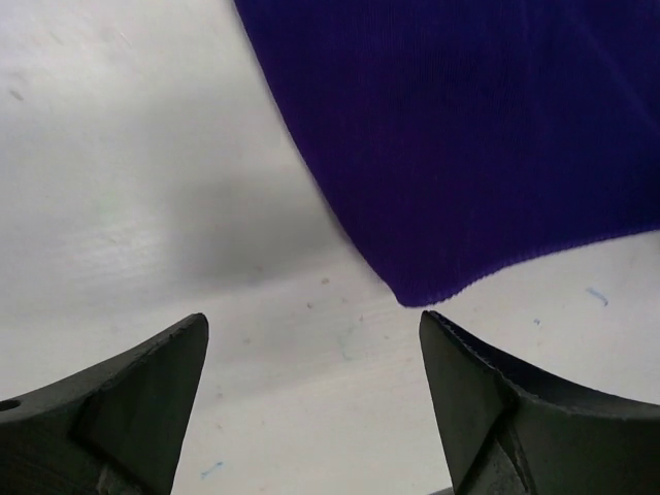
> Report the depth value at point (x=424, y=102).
18.0 cm
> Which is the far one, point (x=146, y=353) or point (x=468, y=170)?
point (x=468, y=170)
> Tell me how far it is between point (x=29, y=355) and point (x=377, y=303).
16.6 cm
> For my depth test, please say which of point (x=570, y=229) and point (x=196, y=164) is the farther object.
point (x=570, y=229)
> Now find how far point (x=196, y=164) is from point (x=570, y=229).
20.2 cm
